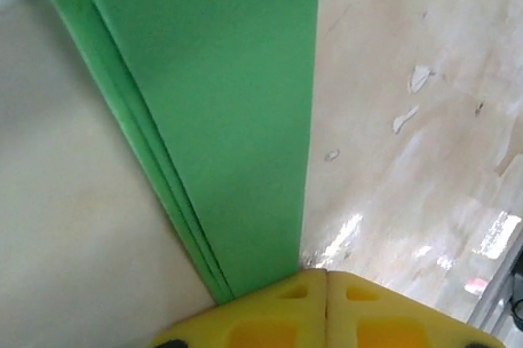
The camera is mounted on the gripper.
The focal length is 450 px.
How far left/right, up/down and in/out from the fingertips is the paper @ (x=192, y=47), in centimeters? Approximately 1.6 cm left, 5.7 cm up and 1.6 cm back.
